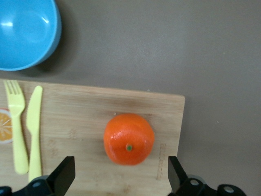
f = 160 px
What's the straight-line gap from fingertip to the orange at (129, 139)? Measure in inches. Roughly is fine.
approx. 2 in
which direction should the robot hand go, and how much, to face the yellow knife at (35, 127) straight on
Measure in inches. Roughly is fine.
left by 6 in; up by 0 in
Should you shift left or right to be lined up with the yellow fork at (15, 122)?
left
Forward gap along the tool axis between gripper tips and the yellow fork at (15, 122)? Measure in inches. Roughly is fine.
approx. 4 in
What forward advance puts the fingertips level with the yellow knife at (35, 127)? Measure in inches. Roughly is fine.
approx. 4 in
